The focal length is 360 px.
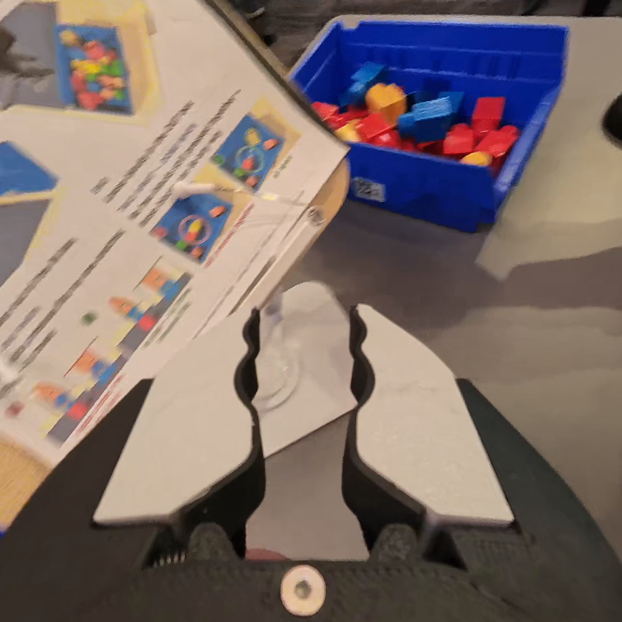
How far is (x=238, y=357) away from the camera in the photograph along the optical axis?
98mm

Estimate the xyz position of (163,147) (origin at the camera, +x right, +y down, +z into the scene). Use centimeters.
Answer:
(-9.3, -10.1, 23.4)

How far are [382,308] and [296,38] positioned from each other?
2.352m

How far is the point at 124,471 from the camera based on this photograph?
6.6 cm

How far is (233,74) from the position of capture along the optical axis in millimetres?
254

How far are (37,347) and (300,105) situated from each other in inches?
9.30

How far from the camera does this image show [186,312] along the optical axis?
8.92 inches

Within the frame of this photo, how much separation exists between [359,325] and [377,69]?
0.519 metres

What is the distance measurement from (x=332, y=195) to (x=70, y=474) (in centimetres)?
25.9

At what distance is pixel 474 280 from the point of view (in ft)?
1.310

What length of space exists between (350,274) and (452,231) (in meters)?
0.129

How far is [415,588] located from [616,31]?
75.8 centimetres

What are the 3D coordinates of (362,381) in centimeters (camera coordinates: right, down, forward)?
(1.4, 2.0, 9.7)

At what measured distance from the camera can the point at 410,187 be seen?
0.412m

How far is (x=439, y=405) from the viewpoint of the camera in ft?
0.271

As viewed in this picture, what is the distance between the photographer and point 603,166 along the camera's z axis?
0.433m

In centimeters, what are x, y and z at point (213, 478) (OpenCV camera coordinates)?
(-1.8, 3.2, 6.5)

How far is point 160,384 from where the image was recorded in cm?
8.8
